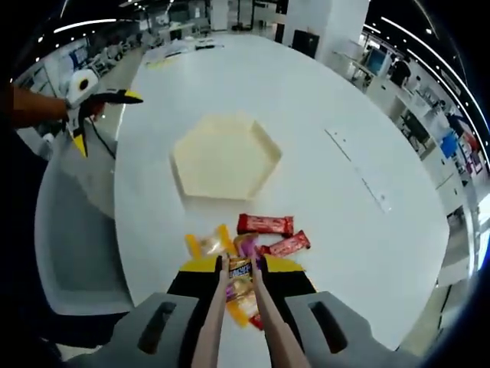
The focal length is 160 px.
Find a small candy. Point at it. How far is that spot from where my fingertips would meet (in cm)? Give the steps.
Where the fingertips would meet: at (255, 251), depth: about 12.8 cm
Small candy: at (249, 224), depth: about 26.4 cm
Forward = object depth - fingertip depth = 26.4 - 12.8 = 13.6 cm
Right of the fingertips: about 0.1 cm
Down from the fingertips: about 0.9 cm
Total distance = sqrt(forward^2 + right^2 + down^2) = sqrt(13.6^2 + 0.1^2 + 0.9^2) = 13.6 cm
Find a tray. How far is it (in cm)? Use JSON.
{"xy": [227, 157], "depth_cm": 33.5}
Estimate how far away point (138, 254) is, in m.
0.233
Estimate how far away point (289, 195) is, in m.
0.307
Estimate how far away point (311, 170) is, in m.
0.339
